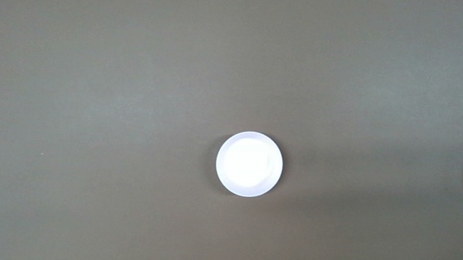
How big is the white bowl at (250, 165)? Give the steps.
Physical size ≈ 12.8 cm
Edges: (216, 164), (283, 164)
Apparent size = 283 − 216 = 67 px
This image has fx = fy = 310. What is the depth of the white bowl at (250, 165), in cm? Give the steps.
Depth = focal length × physical size ÷ apparent size = 310 × 12.8 ÷ 67 = 59.2 cm
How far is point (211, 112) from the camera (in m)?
0.597
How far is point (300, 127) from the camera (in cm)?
59.5
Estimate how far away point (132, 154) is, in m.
0.613
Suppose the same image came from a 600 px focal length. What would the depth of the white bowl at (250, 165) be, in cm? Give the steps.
Depth = focal length × physical size ÷ apparent size = 600 × 12.8 ÷ 67 = 114.6 cm
